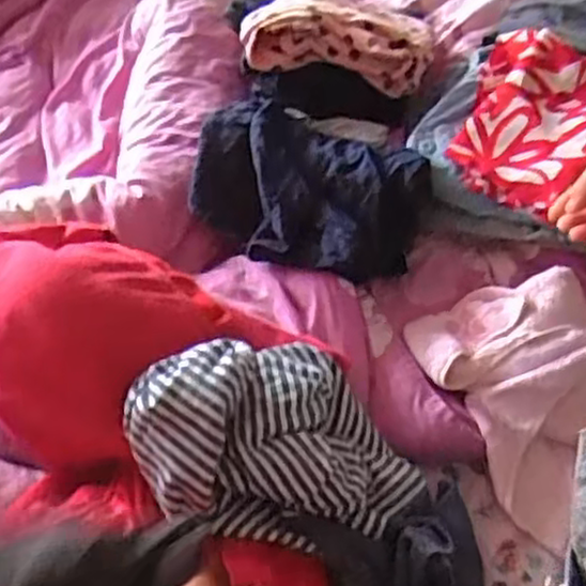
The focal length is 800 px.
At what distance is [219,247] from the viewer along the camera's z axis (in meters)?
0.85

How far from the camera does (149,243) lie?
0.83 meters

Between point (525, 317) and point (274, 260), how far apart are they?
25.4 centimetres

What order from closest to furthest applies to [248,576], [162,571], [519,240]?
[162,571] → [248,576] → [519,240]

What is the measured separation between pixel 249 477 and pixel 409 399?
19.5 centimetres

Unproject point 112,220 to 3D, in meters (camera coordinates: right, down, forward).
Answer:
(-0.183, -0.073, 0.832)

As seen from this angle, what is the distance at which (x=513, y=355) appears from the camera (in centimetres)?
76.0

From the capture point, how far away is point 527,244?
86.1 centimetres

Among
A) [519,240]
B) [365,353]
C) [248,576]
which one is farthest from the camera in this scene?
[519,240]

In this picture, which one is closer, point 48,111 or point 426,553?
point 426,553

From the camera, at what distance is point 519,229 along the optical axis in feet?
2.82

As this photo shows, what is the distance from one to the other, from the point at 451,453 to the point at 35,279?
406 millimetres

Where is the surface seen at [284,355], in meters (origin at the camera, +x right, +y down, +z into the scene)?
(-0.007, 0.054, 0.692)

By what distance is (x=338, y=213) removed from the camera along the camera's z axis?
32.51 inches

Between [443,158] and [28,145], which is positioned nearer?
[443,158]

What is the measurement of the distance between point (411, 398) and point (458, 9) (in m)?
0.64

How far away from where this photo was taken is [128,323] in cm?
66.2

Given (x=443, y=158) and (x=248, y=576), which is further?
(x=443, y=158)

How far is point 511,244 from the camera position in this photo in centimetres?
86.9

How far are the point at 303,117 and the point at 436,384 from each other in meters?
0.40

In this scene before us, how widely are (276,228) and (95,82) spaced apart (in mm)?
402

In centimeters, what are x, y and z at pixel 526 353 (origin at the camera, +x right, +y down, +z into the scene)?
(22.4, 5.8, 75.9)

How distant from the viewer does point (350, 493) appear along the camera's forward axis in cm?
62.9
